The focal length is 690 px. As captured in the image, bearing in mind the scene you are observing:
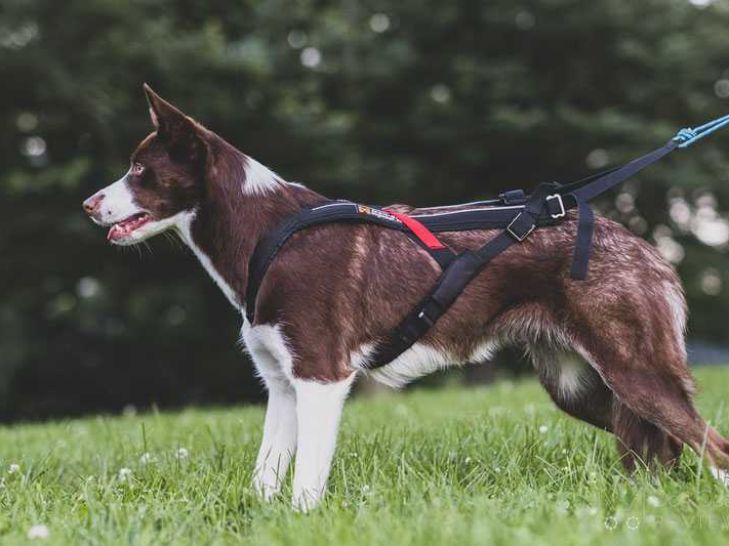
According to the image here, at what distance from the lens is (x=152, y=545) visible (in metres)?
2.48

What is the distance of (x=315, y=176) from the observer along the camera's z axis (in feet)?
35.1

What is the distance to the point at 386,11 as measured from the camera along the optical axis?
42.1 ft

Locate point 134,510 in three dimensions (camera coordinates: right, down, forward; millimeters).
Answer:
(-963, 998, 2898)

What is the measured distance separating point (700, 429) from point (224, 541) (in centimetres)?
202

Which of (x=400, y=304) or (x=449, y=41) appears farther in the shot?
(x=449, y=41)

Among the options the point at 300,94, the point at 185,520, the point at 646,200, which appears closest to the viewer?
the point at 185,520

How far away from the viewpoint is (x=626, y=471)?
128 inches

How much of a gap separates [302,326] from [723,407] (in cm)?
327

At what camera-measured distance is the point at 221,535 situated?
2636 millimetres

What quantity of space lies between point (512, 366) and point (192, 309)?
875 cm

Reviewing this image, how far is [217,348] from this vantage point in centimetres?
1409

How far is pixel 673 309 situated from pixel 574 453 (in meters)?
0.87

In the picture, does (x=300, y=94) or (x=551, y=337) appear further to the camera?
(x=300, y=94)

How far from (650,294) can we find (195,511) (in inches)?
84.2

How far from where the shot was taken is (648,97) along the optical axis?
42.3 ft

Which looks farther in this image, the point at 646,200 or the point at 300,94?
the point at 646,200

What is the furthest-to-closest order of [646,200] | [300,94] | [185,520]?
1. [646,200]
2. [300,94]
3. [185,520]

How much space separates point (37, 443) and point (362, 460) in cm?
306

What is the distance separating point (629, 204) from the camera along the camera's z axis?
1367cm

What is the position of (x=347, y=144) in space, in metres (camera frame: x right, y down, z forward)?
(-0.29, -2.14, 11.59)

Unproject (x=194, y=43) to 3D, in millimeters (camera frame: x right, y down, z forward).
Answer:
(-2428, -3275, 9863)

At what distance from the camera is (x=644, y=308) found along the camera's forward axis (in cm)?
301
